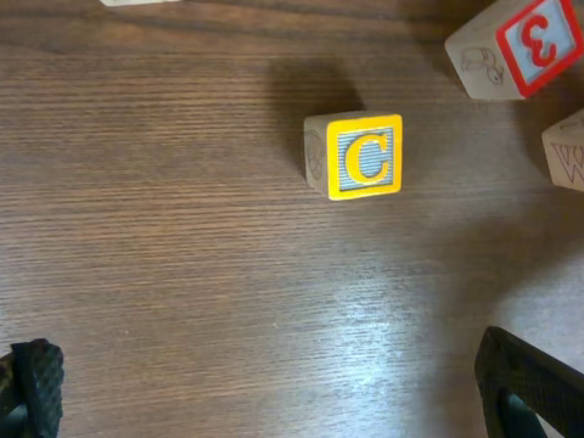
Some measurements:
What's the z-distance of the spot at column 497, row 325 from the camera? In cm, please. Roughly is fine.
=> approximately 24 cm
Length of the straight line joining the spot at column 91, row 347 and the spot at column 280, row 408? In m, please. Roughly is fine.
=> approximately 0.11 m
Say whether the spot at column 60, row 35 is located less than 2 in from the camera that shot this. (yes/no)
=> no
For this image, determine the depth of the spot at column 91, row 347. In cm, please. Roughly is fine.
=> approximately 18 cm
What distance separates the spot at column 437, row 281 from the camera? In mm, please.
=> approximately 216 mm
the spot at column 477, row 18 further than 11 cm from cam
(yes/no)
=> yes
